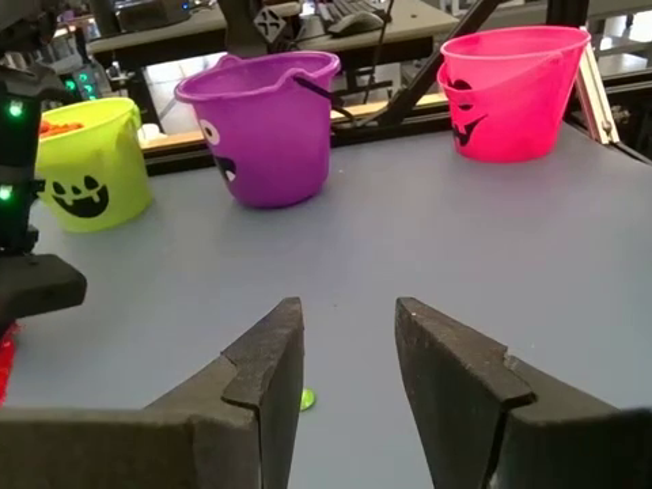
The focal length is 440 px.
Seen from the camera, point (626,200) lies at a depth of 396 millimetres.
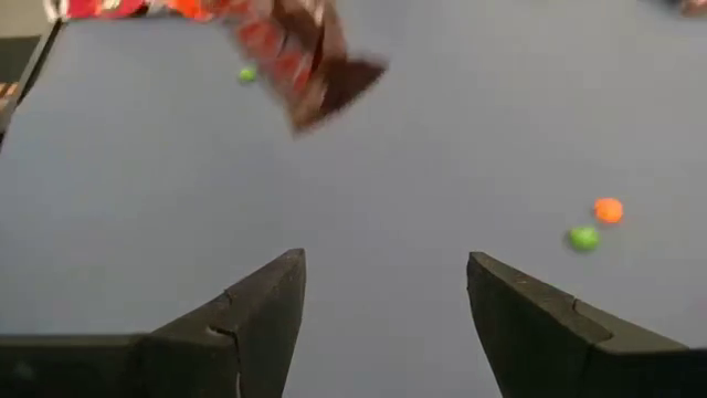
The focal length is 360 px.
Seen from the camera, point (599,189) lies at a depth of 229 millimetres.
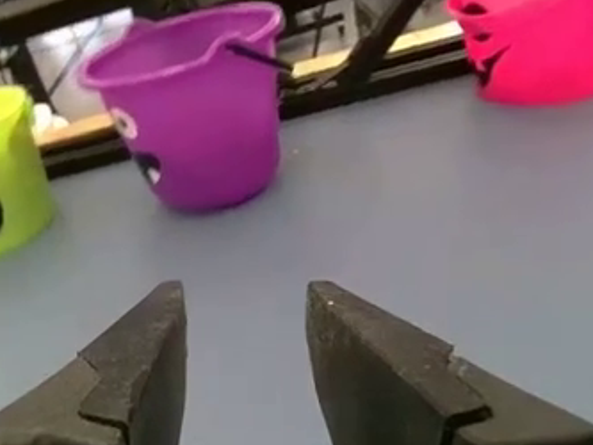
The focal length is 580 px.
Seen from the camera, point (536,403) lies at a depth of 68 millimetres.
